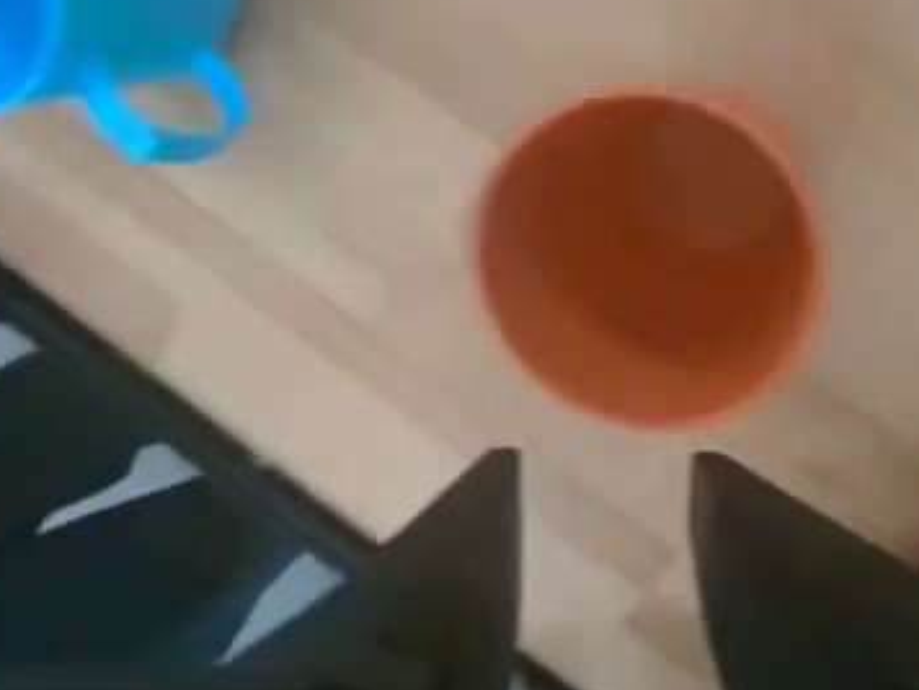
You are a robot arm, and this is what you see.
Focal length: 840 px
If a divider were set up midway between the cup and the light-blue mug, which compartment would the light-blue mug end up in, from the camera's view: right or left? Left.
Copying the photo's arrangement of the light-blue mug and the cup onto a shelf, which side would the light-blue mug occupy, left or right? Left.
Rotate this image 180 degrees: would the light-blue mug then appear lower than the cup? Yes.
